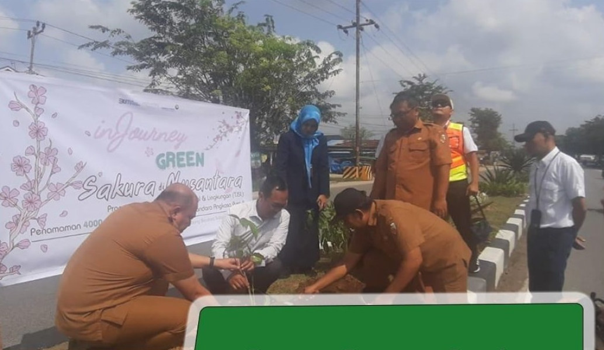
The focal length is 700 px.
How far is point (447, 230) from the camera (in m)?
5.711
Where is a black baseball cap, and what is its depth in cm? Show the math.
Location: (535, 130)
Endpoints: (514, 139), (551, 125)
Apparent span = √((551 − 514)² + (139 − 125)²) = 40 px
Physical span ≈ 25.9 cm
Depth = focal length × physical span ÷ apparent span = 700 × 25.9 ÷ 40 = 453.2 cm
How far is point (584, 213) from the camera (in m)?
4.990
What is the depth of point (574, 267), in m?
5.423
